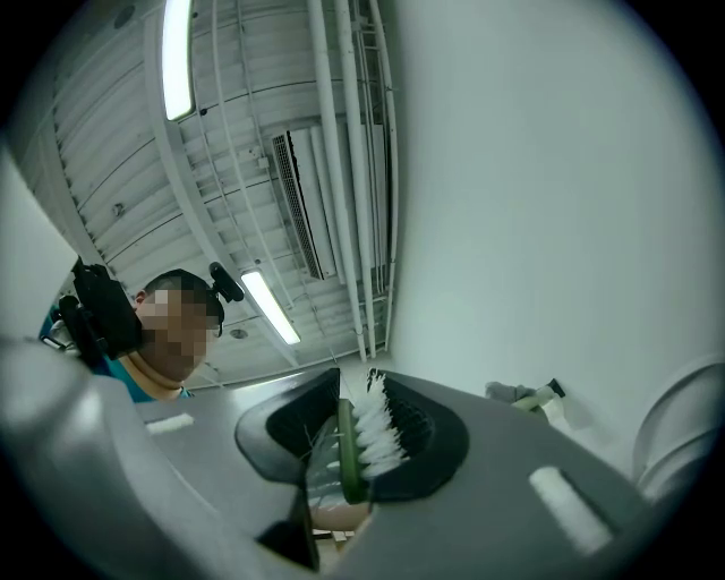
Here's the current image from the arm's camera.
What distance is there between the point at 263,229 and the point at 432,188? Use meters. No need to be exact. 1.4 meters
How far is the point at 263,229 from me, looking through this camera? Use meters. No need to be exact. 1.4 meters
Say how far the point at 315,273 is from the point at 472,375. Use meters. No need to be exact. 1.6 meters
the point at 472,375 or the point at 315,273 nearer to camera The point at 472,375
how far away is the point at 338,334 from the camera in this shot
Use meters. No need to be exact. 2.7 meters
